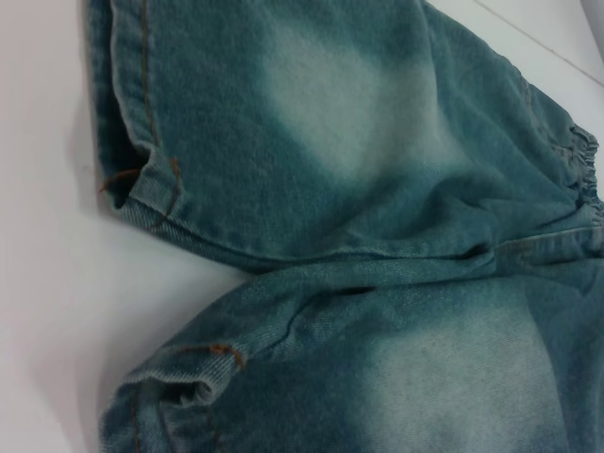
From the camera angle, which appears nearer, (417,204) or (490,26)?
(417,204)

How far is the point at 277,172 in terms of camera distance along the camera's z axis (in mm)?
268

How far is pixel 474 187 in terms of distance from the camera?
0.396m

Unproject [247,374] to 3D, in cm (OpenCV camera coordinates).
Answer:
(-1.8, 5.4, 21.4)

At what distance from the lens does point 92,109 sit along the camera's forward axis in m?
0.214

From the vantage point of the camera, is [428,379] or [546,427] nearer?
[428,379]

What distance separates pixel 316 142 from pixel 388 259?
71mm

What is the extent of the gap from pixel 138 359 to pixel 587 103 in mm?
663

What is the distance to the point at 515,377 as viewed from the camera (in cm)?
34.0

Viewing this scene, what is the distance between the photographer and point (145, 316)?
0.200 m

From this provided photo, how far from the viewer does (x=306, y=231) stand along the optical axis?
26.8cm

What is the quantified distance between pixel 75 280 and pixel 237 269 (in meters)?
0.067

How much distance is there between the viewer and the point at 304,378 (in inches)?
9.08

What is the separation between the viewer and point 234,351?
18.4cm

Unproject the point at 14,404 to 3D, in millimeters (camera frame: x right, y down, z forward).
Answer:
(-79, 49, 163)

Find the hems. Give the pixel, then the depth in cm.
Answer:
[142, 197], 20.2 cm

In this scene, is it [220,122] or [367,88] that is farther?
[367,88]

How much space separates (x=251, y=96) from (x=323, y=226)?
71mm
